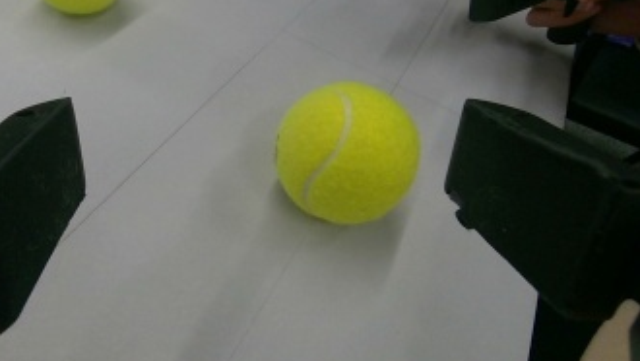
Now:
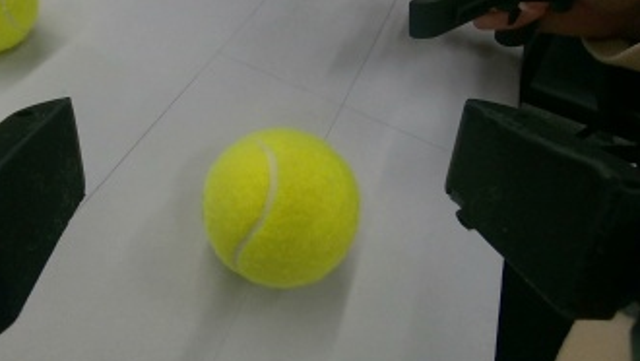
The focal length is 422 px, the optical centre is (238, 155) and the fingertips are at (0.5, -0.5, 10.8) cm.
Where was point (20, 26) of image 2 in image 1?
out of view
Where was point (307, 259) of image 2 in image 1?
[372, 190]
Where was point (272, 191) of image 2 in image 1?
[346, 127]
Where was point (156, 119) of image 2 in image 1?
[224, 82]
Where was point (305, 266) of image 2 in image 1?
[370, 198]
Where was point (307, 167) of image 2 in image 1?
[378, 110]
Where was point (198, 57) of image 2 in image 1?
[264, 33]
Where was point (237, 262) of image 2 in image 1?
[307, 192]
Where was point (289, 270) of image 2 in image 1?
[356, 200]
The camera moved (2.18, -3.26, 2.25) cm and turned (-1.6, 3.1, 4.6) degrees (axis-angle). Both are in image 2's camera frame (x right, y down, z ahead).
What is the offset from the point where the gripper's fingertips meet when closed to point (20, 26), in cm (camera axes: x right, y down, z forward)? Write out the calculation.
Match in image 1: out of view, so can't triangulate
Depth ≈ 25.2 cm
Right of the camera = (x − centre x) × depth ÷ focal length = (20 − 238) × 25.2 ÷ 422 = -13.0 cm
Down from the camera = (y − centre y) × depth ÷ focal length = (26 − 155) × 25.2 ÷ 422 = -7.7 cm
From the fingertips = (right, down, depth) − fingertips = (-13.0, -7.7, 25.2) − (0.5, -0.5, 10.8) = (-13.5, -7.2, 14.4) cm
Between the fingers? no
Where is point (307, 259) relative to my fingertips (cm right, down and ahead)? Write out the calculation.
Match in image 1: (372, 190)
Lens distortion: small
With the camera's turn undone = (372, 190) rotated by (1.6, -3.1, -4.6) degrees = (349, 168)
Parallax in y = 168 − 259 = -91 px
Pixels from centre = 168 − 155 = 13 px
Depth = (focal length × move down − pixels from centre × move ahead) ÷ parallax = (422 × (-3.26) − 13 × 2.25) ÷ (-91) = (-1375.72 − 29.25) ÷ (-91) = -1404.97 ÷ (-91) = 15.4 cm
Right of the camera = (x − centre x) × depth ÷ focal length = (307 − 238) × 15.4 ÷ 422 = 2.5 cm
Down from the camera = (y − centre y) × depth ÷ focal length = (259 − 155) × 15.4 ÷ 422 = 3.8 cm
From the fingertips = (right, down, depth) − fingertips = (2.5, 3.8, 15.4) − (0.5, -0.5, 10.8) = (2.0, 4.3, 4.6) cm
Between the fingers? no
